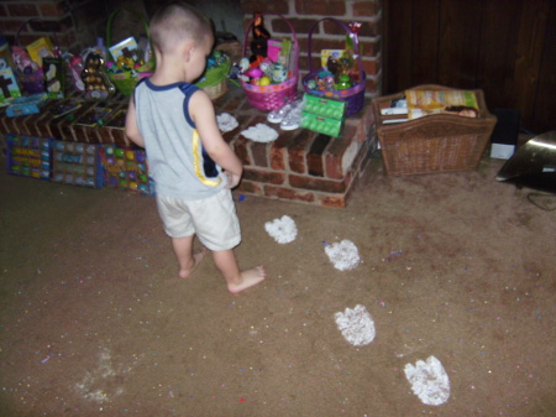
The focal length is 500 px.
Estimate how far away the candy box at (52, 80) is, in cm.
272.7
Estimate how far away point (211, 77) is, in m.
2.447
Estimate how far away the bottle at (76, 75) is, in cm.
272.3
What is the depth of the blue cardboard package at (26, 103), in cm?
265.4
